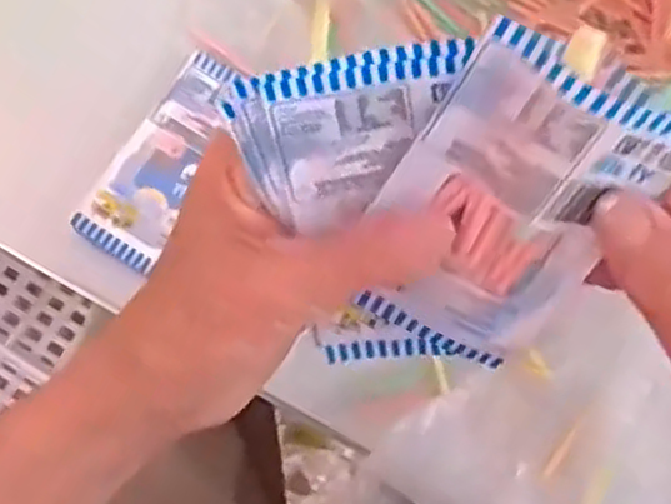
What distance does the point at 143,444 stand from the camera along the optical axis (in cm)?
29.5

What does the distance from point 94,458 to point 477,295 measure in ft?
0.430

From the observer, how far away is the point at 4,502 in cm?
28.8

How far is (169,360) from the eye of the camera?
27.6 centimetres

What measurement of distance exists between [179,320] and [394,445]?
0.146 metres

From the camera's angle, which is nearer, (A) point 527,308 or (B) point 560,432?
(A) point 527,308

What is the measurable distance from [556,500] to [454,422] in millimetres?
56

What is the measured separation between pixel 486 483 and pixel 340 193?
0.180 metres

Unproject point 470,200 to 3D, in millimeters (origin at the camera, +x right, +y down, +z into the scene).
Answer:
(38, -14, 260)

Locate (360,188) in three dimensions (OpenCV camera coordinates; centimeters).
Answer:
(0.7, -1.9, 26.6)

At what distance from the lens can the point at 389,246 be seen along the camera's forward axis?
26.0 centimetres

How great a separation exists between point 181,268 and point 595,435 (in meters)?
0.219

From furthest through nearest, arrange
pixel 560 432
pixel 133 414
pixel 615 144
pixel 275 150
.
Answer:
1. pixel 560 432
2. pixel 133 414
3. pixel 275 150
4. pixel 615 144

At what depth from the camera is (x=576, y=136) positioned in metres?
0.230

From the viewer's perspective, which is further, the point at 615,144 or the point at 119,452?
the point at 119,452

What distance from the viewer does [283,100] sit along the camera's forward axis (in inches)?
9.65

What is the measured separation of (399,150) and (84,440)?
0.133 metres

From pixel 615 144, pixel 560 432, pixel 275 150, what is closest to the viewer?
pixel 615 144

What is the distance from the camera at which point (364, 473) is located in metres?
0.378

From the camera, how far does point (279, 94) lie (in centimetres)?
24.4

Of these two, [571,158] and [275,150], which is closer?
[571,158]

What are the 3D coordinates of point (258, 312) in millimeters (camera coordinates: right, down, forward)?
(-23, 18, 272)

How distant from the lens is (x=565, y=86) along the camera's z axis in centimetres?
22.3
